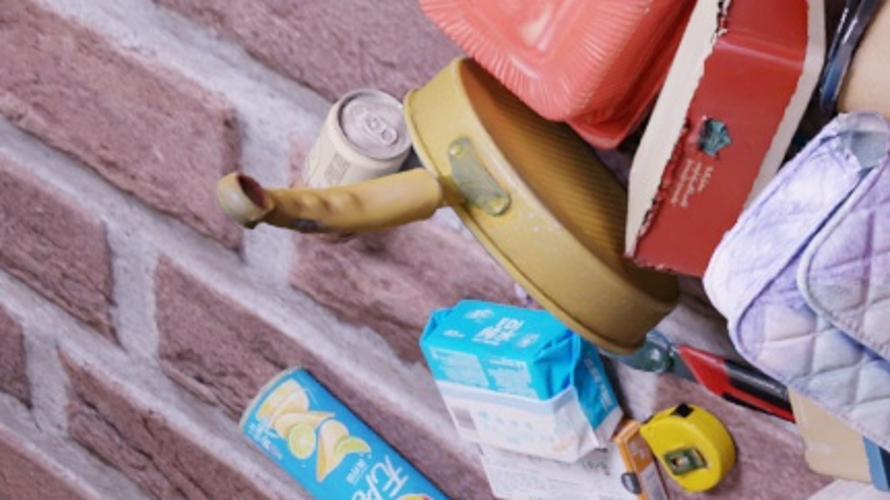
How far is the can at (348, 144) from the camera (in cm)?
128.2
